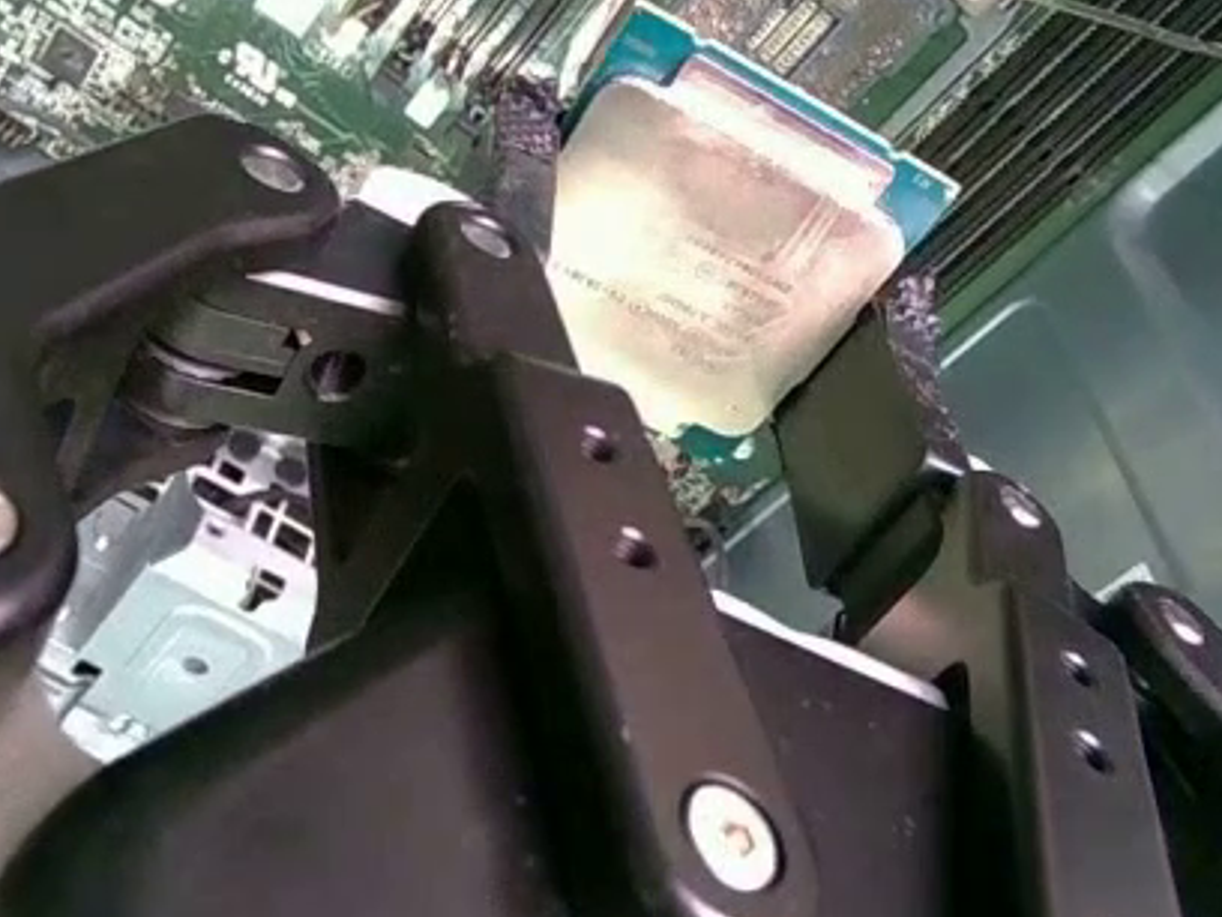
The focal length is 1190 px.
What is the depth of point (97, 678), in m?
0.292
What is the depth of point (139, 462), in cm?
9.7
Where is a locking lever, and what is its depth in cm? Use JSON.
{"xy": [1130, 22], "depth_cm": 26.9}
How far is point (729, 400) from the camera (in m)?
0.156
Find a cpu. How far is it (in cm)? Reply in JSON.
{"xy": [753, 289], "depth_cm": 14.6}
